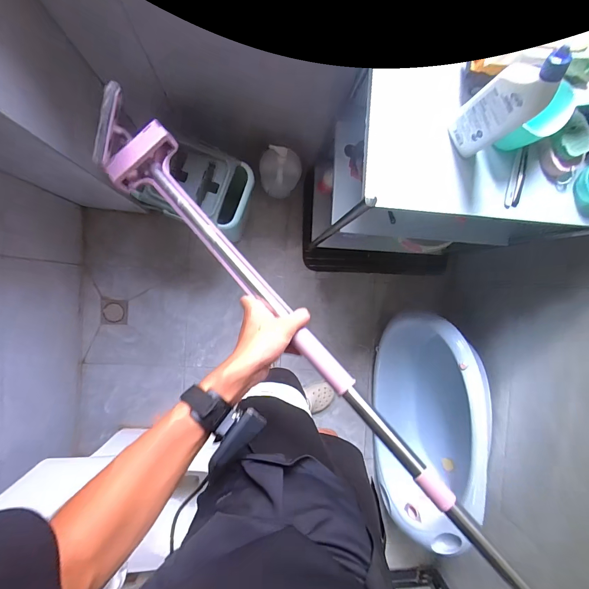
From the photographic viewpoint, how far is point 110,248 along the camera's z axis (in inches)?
53.43

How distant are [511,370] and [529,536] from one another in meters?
0.543

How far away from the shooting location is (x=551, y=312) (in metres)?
1.028

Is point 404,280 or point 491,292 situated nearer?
point 491,292

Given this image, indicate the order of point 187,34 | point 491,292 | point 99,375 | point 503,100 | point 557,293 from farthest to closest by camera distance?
point 99,375
point 491,292
point 557,293
point 187,34
point 503,100

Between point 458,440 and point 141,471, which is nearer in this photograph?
point 141,471

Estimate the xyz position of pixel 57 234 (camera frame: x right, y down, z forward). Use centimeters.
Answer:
(-81.2, -20.4, 118.9)

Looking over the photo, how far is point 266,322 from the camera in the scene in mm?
435

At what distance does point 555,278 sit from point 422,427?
82.4 cm

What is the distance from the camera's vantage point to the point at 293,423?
644 mm

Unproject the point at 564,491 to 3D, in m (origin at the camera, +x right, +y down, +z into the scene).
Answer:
(0.810, 0.592, 0.962)

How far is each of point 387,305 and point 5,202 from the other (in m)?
1.378

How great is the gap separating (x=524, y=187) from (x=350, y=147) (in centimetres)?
47.2

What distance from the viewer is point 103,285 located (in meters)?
1.366

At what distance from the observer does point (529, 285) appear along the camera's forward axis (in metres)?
1.071

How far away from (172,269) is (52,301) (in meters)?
0.412

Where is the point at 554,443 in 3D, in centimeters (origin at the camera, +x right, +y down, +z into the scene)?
(80.7, 46.5, 100.2)

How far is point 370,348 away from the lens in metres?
1.450

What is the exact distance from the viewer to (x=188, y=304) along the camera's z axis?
4.595 ft

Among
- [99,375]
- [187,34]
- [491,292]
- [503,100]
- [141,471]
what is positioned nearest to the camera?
[141,471]

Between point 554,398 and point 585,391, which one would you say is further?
point 554,398

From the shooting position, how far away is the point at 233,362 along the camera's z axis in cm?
39.2

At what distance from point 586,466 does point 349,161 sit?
1.089 metres
